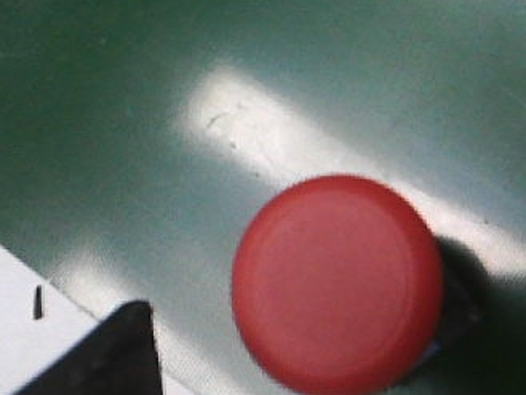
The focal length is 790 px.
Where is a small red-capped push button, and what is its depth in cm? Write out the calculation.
Position in the image: (336, 269)
Edges: (234, 287), (442, 287)
Size in the image = 442 - 234 = 208 px
Real size ≈ 3.5 cm
Distance = focal length * real size / size in the image = 790 * 3.5 / 208 = 13.3 cm
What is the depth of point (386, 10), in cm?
22.3
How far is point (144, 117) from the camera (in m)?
0.232
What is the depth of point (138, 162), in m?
0.229
